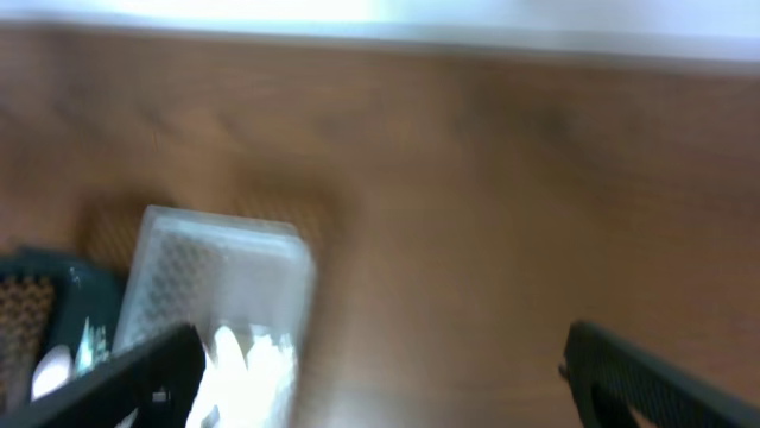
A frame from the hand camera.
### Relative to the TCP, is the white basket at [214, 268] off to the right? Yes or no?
No.

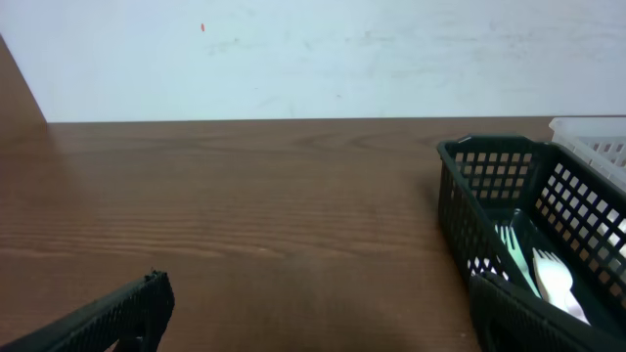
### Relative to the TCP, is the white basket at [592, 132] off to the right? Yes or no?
Yes.

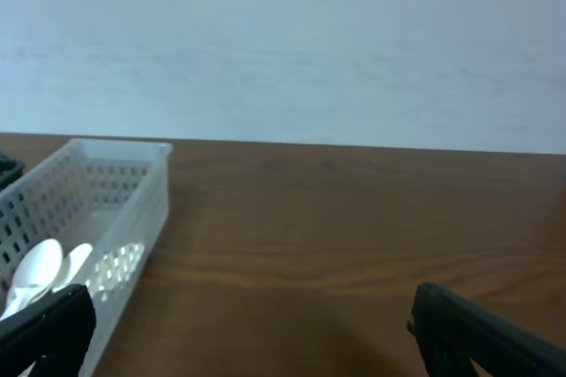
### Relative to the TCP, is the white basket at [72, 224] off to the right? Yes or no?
No.

